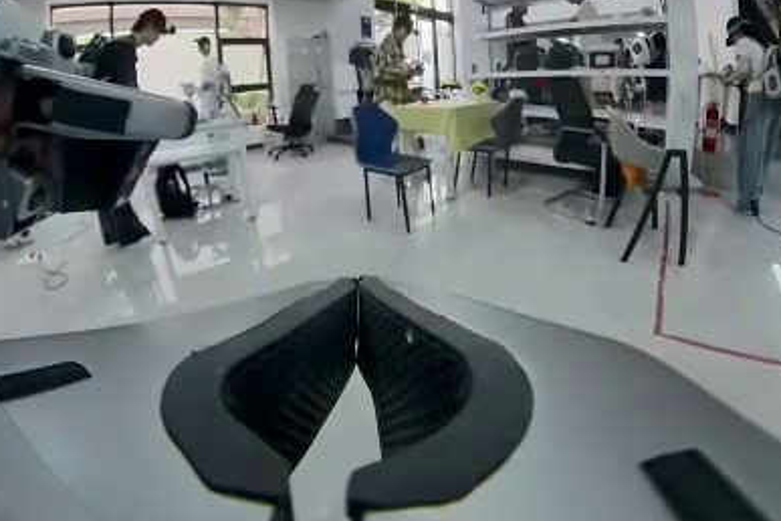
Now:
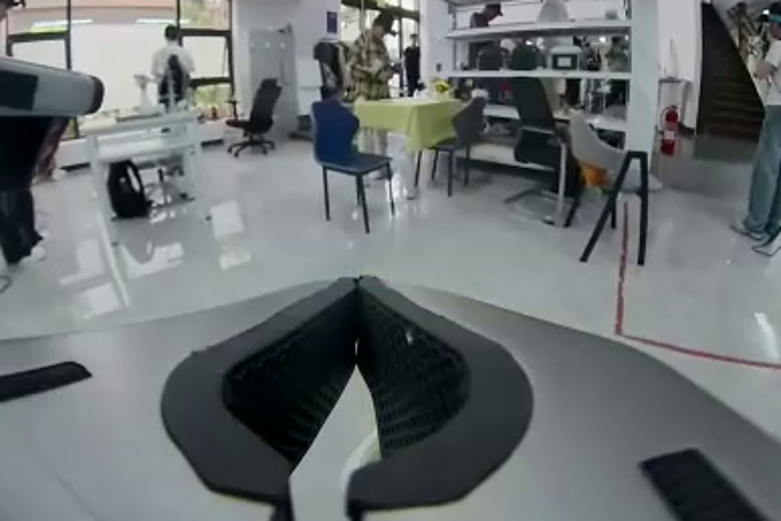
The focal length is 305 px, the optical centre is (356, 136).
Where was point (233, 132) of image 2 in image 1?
[273, 136]
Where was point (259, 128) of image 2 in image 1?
[298, 132]
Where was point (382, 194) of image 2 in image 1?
[421, 196]
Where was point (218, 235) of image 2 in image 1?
[262, 235]
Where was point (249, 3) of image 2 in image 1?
[285, 11]
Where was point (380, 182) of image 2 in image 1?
[419, 184]
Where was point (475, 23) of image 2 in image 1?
[510, 23]
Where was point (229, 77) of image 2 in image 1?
[267, 83]
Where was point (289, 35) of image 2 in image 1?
[325, 41]
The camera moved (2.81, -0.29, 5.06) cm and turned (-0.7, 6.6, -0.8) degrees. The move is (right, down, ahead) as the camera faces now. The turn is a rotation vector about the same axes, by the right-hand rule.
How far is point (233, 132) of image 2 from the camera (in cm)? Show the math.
Same point in image 1: (273, 136)
Lens distortion: small
With the camera's turn undone = (273, 136) rotated by (0.7, -6.6, 0.8) degrees = (234, 131)
Shift in x = 234 − 233 = 1 px, too small to triangulate
Depth by eye ≈ 464.9 cm
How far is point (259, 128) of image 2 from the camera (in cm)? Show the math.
Same point in image 1: (298, 132)
Lens distortion: small
With the camera's turn undone = (298, 132) rotated by (0.7, -6.6, 0.8) degrees = (261, 127)
Shift in x = 261 − 259 = 2 px, too small to triangulate
Depth by eye ≈ 415.5 cm
